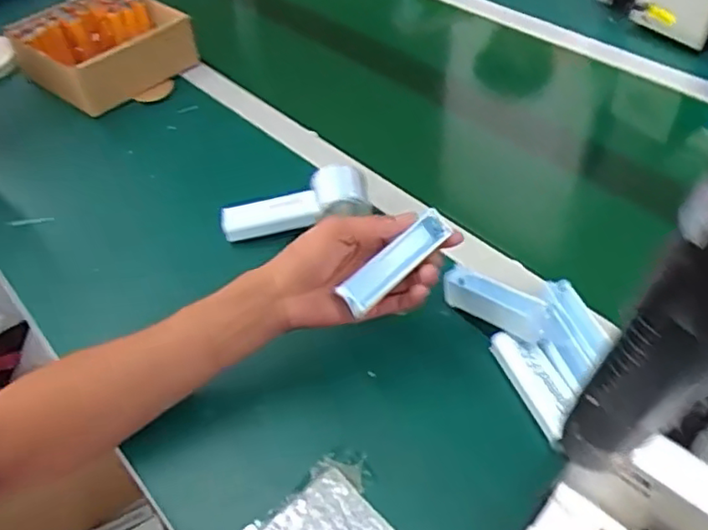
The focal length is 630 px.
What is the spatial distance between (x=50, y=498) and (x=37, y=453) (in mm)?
704

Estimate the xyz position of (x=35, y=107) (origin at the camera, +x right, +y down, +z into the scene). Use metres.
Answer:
(-0.443, -0.219, 0.872)

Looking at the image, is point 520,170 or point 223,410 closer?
point 223,410

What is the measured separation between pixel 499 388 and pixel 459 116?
1.14 m

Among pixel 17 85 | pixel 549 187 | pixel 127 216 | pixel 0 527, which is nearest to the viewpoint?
pixel 127 216

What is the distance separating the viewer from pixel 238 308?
1.603 ft

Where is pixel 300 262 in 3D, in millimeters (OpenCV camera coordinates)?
(-41, -2, 485)

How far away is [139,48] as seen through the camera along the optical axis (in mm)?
859

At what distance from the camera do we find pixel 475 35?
1.37 metres

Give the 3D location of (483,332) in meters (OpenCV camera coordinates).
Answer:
(0.113, 0.059, 0.549)

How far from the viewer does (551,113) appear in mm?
1487

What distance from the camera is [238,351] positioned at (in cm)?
49.9

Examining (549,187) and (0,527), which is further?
(549,187)

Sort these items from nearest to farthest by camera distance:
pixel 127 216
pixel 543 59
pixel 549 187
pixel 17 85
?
pixel 127 216 < pixel 17 85 < pixel 543 59 < pixel 549 187

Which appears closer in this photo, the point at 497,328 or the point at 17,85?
the point at 497,328

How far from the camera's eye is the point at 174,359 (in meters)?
0.49

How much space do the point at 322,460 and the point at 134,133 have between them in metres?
0.55

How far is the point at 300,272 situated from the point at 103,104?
53.4 centimetres

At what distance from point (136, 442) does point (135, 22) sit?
0.66 m

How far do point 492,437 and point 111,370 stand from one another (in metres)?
0.30

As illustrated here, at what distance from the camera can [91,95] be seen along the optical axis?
843 millimetres

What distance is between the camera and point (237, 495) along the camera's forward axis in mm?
477

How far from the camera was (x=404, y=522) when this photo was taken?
45.4 cm
